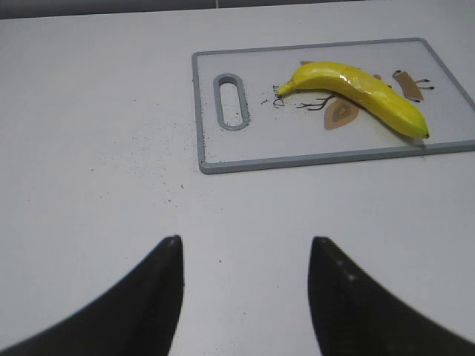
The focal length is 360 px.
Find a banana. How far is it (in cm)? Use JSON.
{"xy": [344, 79], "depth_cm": 46.6}
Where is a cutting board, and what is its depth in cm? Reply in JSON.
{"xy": [249, 130], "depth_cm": 45.4}
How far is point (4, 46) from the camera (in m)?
0.586
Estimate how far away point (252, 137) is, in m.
0.446
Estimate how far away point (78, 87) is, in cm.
51.7
